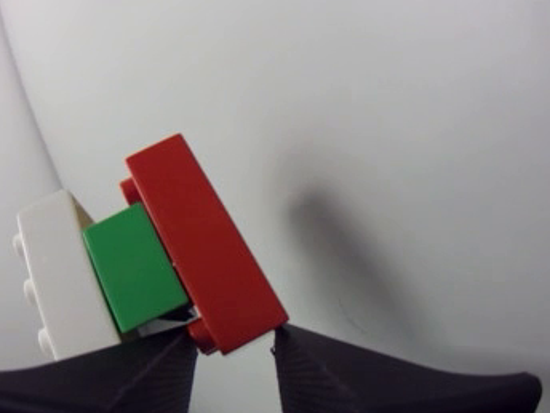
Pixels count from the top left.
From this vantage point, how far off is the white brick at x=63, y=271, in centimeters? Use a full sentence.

From the lens, the white brick at x=63, y=271 is about 9.6 cm away.

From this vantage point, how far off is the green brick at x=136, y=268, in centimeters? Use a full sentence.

From the lens, the green brick at x=136, y=268 is about 9.7 cm away.

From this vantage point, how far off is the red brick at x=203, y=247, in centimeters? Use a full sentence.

From the lens, the red brick at x=203, y=247 is about 9.9 cm away.

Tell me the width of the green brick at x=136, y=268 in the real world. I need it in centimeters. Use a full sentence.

To fit around the green brick at x=136, y=268, the fingers should spread 2.1 cm.

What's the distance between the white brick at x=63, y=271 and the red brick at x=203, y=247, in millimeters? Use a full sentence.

The red brick at x=203, y=247 lies at a distance from the white brick at x=63, y=271 of about 41 mm.

